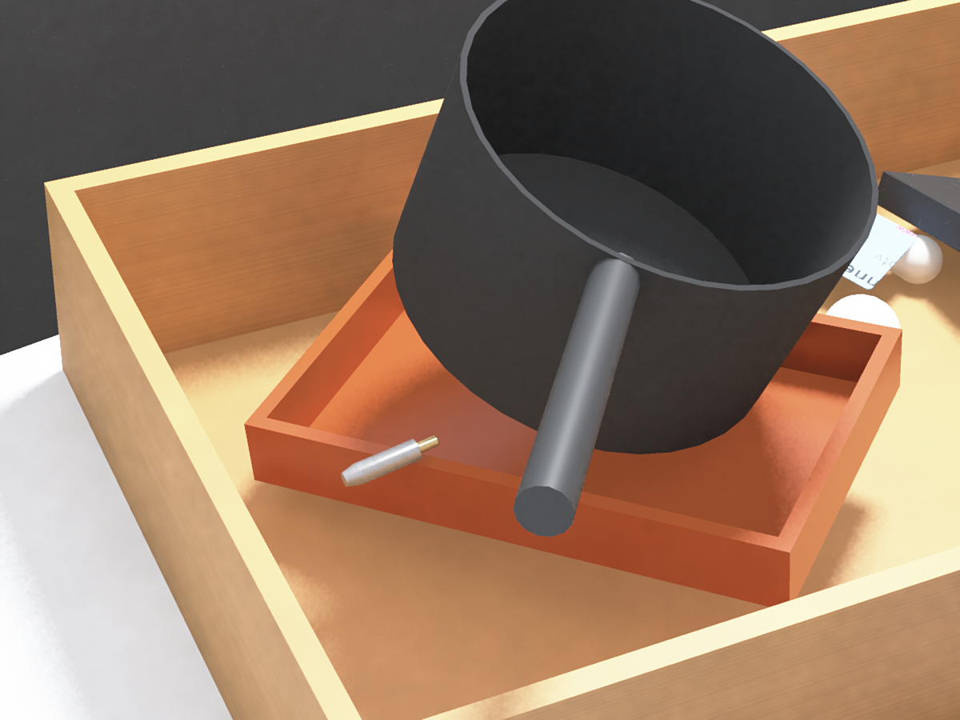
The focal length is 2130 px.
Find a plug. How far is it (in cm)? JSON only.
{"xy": [387, 461], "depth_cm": 97.8}
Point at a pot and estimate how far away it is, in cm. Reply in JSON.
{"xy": [651, 182], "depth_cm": 109.2}
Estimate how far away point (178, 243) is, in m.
1.100
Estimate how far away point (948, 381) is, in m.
1.157
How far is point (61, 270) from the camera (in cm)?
106.9
